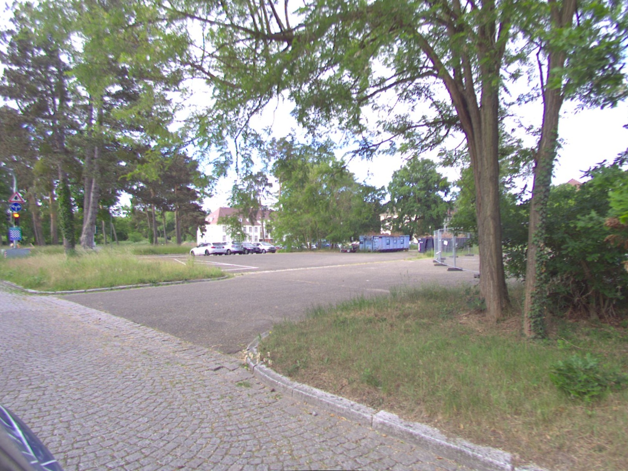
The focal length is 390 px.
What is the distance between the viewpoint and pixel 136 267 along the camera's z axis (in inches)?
631

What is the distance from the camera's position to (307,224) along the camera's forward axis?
42046 mm

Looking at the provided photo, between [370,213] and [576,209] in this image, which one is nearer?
[576,209]

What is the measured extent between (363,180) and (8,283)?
649 inches

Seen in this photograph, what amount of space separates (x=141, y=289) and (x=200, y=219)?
148ft

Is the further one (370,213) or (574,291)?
(370,213)

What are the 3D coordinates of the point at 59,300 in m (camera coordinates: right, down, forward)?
(-7.27, 1.80, 11.47)

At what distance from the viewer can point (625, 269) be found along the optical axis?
578cm

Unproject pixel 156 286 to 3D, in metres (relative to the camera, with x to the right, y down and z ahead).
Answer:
(-5.58, 1.77, 14.11)

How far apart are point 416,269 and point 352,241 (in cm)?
2075

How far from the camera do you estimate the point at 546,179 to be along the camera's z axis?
491 cm

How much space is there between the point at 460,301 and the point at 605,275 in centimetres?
252

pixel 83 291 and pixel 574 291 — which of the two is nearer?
pixel 574 291

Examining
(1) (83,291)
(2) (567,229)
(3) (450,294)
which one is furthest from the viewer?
(1) (83,291)

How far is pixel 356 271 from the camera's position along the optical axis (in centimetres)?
2003

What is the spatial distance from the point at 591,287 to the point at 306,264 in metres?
20.2

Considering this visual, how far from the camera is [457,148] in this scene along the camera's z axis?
8.72 metres

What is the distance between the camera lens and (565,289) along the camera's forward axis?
17.7ft

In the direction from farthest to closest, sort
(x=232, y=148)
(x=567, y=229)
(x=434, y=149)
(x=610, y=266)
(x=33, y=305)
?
(x=33, y=305) > (x=434, y=149) > (x=610, y=266) > (x=567, y=229) > (x=232, y=148)

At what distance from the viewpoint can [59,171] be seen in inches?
1182

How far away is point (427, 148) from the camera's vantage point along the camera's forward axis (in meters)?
9.19

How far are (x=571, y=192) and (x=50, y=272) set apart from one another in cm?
1598

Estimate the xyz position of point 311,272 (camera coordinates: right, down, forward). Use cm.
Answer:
(-9, 181, 1992)
